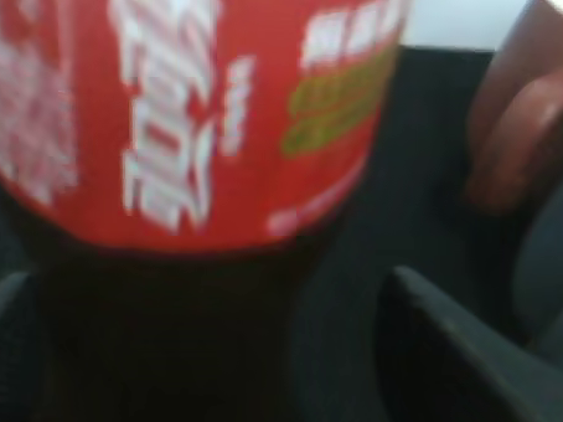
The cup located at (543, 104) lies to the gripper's right.
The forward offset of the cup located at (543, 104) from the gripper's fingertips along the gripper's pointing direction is 0.099 m.
